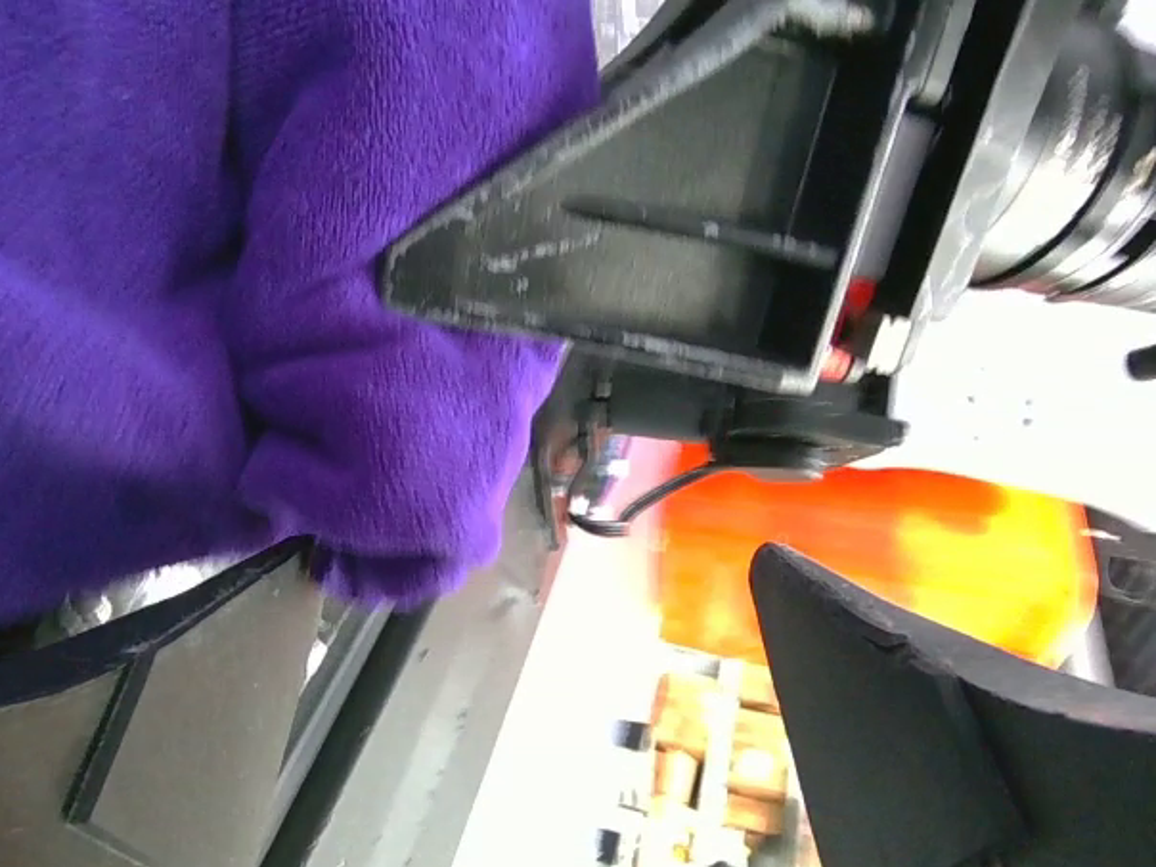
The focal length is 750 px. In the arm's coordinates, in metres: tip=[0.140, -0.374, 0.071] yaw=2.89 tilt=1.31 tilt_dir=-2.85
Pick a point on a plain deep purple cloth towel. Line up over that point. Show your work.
Plain deep purple cloth towel: at (175, 374)
Spot straight below the gripper: (263, 520)
Gap right in the image: about -0.030 m
Gap up in the image: about 0.041 m
Image right, in the arm's axes = (cos(yaw), sin(yaw)) = (cos(2.89), sin(2.89)) = (-0.969, 0.249)
Image up, in the arm's axes = (-sin(yaw), cos(yaw)) = (-0.249, -0.969)
Move = gap right * image right + gap up * image up = -0.030 * (-0.969, 0.249) + 0.041 * (-0.249, -0.969) = (0.019, -0.047) m
Target = tip + move = (0.140, -0.374) + (0.019, -0.047) = (0.159, -0.421) m
Distance to move = sqrt(0.019^2 + (-0.047)^2) = 0.051 m
Lined up before the move (within 0.02 m)? 0.051 >= 0.02, so no
